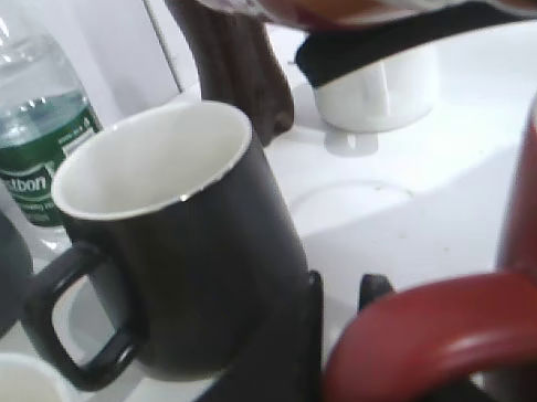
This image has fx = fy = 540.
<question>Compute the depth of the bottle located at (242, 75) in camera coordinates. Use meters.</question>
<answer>Approximately 0.301 m</answer>
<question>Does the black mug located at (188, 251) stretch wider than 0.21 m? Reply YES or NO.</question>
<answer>NO</answer>
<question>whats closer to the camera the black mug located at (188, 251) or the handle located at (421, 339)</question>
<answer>The handle</answer>
